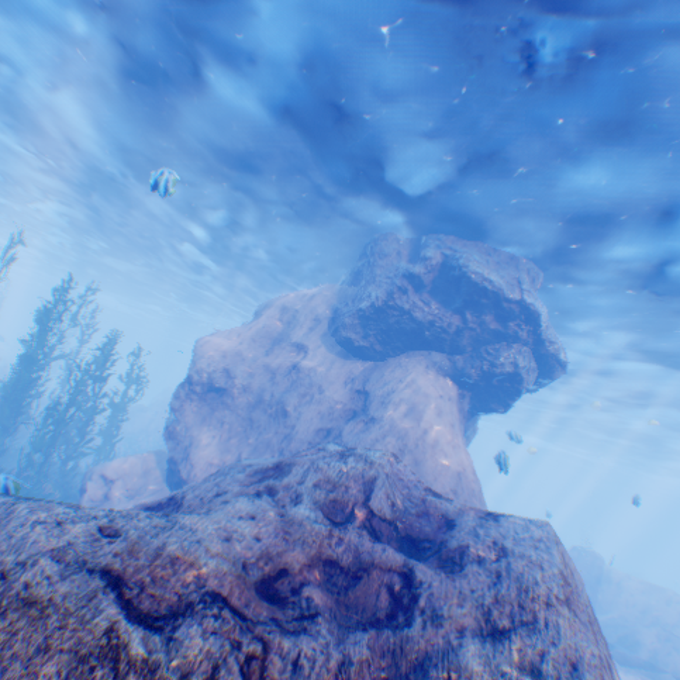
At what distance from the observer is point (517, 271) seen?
45.0 ft

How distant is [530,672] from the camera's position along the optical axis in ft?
13.0

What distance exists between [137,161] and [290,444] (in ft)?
39.4

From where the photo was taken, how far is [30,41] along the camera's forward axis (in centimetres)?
1222

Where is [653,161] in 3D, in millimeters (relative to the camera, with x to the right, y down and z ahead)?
(6348, -3604, 8908)

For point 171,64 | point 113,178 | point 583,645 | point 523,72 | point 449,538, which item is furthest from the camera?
point 113,178

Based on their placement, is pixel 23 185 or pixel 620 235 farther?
pixel 23 185

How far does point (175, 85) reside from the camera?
1189 centimetres

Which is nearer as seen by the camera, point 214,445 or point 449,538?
point 449,538

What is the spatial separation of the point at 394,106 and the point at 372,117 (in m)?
0.74

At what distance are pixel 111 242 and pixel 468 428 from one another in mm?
25873

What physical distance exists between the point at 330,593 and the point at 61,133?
18.6m

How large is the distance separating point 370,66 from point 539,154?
13.3 ft

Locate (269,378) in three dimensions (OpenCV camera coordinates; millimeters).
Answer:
(-2221, 1225, 14511)

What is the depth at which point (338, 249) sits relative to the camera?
737 inches

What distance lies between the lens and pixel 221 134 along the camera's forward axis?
43.9 ft

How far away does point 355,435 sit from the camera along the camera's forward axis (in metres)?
11.9

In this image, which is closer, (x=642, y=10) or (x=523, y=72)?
(x=642, y=10)

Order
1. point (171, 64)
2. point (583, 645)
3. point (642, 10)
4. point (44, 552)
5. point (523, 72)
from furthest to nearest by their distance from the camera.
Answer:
1. point (171, 64)
2. point (523, 72)
3. point (642, 10)
4. point (583, 645)
5. point (44, 552)

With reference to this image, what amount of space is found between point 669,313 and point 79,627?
1735 cm

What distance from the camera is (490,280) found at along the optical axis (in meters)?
12.6

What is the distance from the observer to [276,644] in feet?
12.1

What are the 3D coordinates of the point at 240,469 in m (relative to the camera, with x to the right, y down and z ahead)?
(-1.76, 2.31, 8.05)
